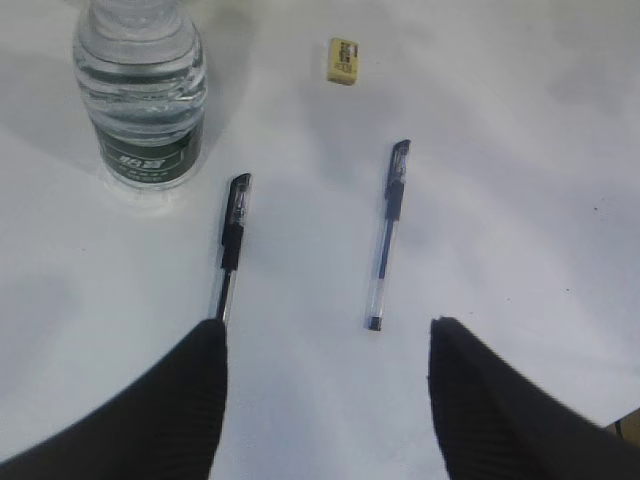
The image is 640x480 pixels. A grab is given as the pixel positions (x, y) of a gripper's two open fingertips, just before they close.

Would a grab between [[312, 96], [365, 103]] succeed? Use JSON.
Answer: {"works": false, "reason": "misses"}

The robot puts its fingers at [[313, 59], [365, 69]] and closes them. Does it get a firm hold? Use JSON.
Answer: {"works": true}

